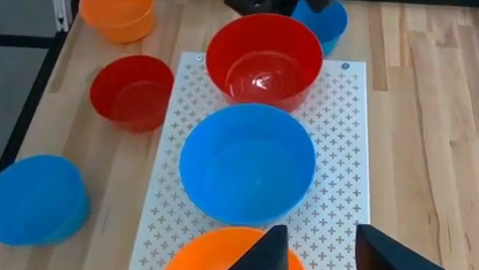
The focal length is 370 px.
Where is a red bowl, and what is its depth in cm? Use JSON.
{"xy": [265, 49], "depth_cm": 42.3}
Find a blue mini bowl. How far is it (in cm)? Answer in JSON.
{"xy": [326, 22], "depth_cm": 60.4}
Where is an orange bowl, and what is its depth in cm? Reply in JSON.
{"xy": [206, 257], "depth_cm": 30.6}
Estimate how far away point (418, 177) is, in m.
0.525
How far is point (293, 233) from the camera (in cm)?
34.8
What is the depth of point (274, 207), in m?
0.336
